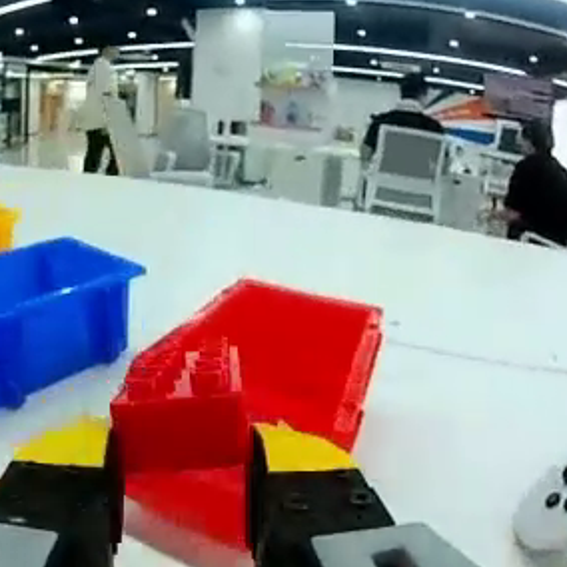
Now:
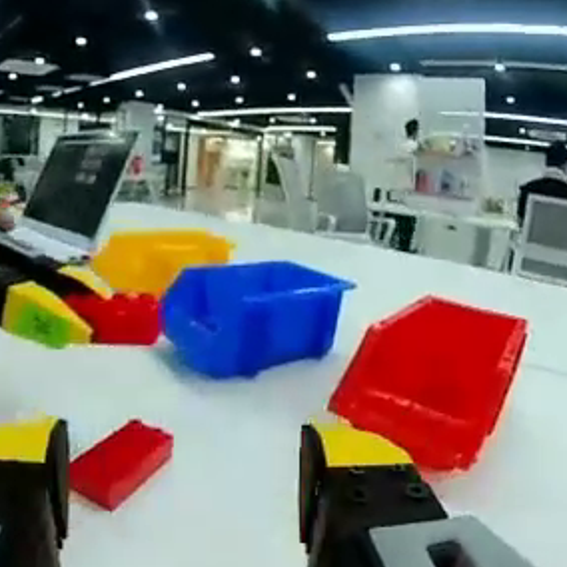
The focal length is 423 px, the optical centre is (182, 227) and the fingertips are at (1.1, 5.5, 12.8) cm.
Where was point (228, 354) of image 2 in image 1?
out of view
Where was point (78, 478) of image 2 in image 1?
out of view
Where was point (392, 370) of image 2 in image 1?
[191, 387]
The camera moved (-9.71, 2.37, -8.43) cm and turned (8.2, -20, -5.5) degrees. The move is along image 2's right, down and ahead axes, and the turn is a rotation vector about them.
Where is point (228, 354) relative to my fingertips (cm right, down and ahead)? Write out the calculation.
In image 1: out of view, so can't triangulate
Depth by eye: about 33.9 cm
Right of the camera: about 3.8 cm
Down from the camera: about 10.6 cm
Offset = (right, down, depth) - fingertips = (3.8, 10.6, 33.9) - (1.1, 5.5, 12.8) = (2.7, 5.1, 21.1) cm
Would closing now pinch that exact spot? no
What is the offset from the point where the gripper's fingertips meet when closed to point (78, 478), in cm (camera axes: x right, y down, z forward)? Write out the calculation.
In image 1: out of view, so can't triangulate
Depth by eye: about 19.5 cm
Right of the camera: about -5.6 cm
Down from the camera: about 13.6 cm
Offset = (right, down, depth) - fingertips = (-5.6, 13.6, 19.5) - (1.1, 5.5, 12.8) = (-6.7, 8.1, 6.7) cm
Would closing now pinch that exact spot? no
